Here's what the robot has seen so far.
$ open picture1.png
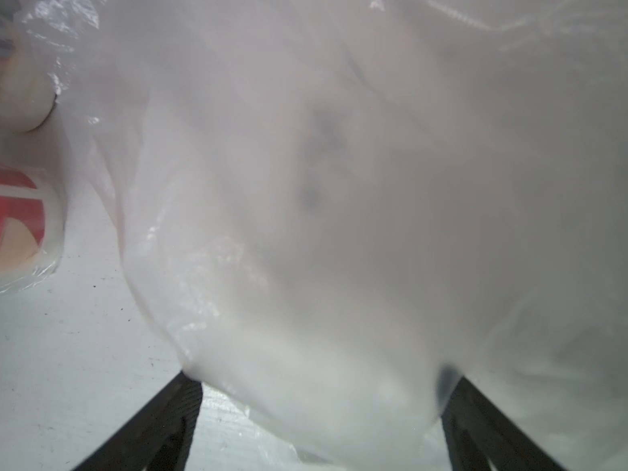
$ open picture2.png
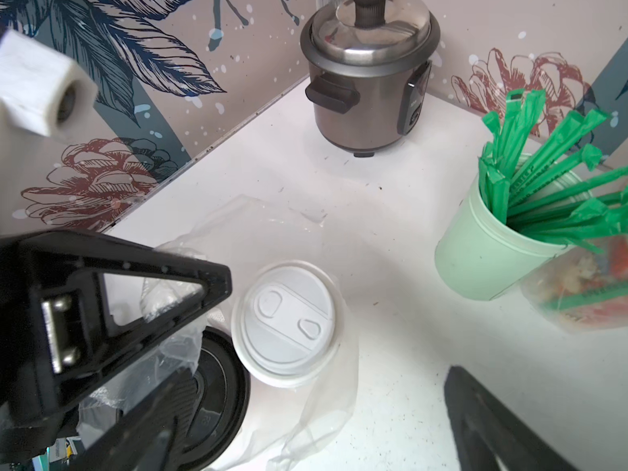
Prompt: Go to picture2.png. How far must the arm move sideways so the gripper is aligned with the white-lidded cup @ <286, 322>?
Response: 0.026 metres to the left, approximately.

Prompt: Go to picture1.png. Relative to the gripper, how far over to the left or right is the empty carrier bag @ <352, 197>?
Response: 0.014 metres to the right to line up with the empty carrier bag @ <352, 197>.

